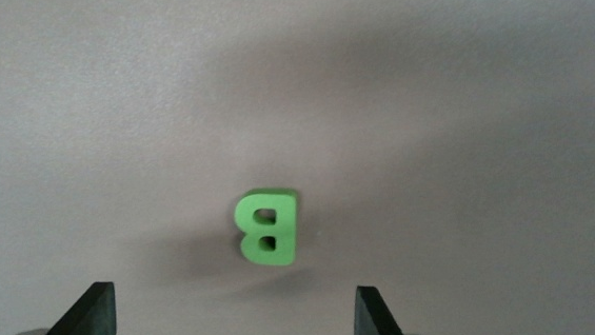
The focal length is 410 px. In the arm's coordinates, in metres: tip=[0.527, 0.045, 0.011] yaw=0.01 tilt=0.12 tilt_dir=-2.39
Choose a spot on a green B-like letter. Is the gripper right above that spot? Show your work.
Green B-like letter: at (265, 212)
Going straight down, the gripper lands at: (242, 282)
Error right in the image ≈ 0.011 m
Error up in the image ≈ 0.033 m
Image right, in the arm's axes = (cos(yaw), sin(yaw)) = (cos(0.01), sin(0.01)) = (1.000, 0.010)
Image up, in the arm's axes = (-sin(yaw), cos(yaw)) = (-0.010, 1.000)
Move = error right × image right + error up × image up = 0.011 × (1.000, 0.010) + 0.033 × (-0.010, 1.000) = (0.011, 0.033) m
Target = tip + move = (0.527, 0.045) + (0.011, 0.033) = (0.538, 0.078) m
Length of the move = √(0.011² + 0.033²) = 0.035 m
Lined up (within 0.02 m)? 0.035 ≥ 0.02, so no
